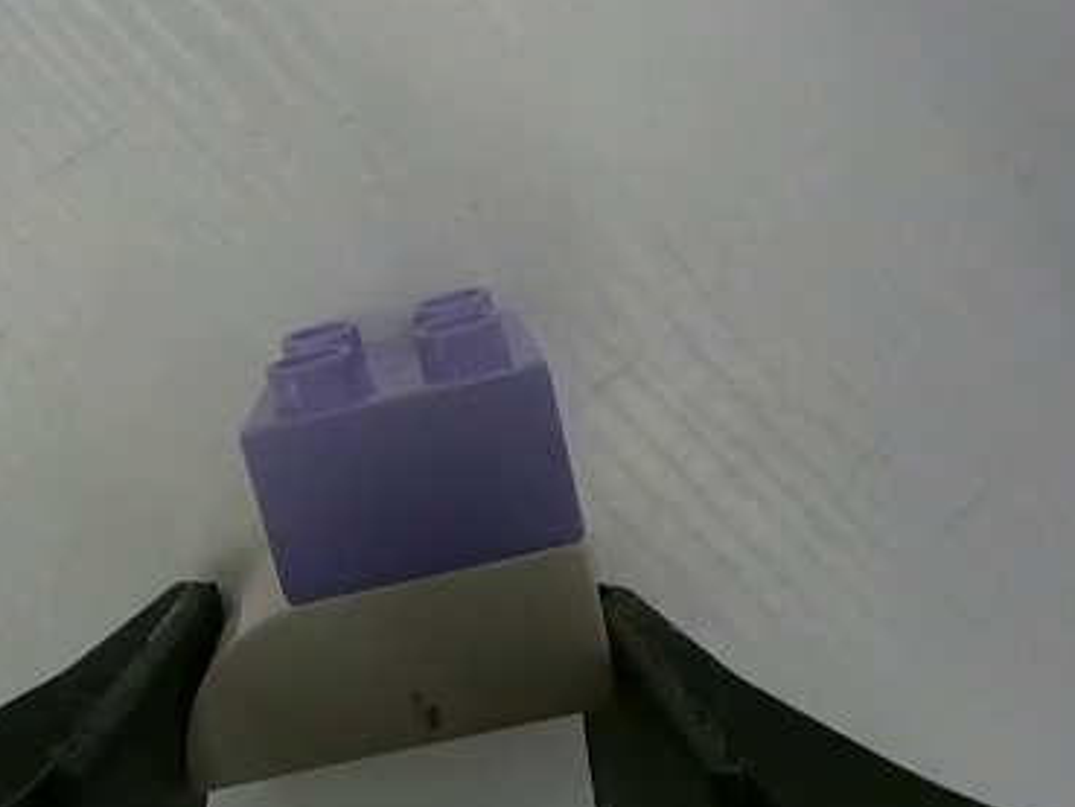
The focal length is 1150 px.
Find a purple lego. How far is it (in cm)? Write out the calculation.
Position in the image: (403, 455)
Endpoints: (252, 478), (555, 408)
Span in the image = sqrt((555 - 252)^2 + (478 - 408)^2) = 311 px
Actual span: about 3.1 cm
Distance = focal length * actual span / span in the image = 1150 * 3.1 / 311 = 11.5 cm
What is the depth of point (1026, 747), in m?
0.161
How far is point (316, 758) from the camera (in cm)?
12.3
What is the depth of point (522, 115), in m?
0.136
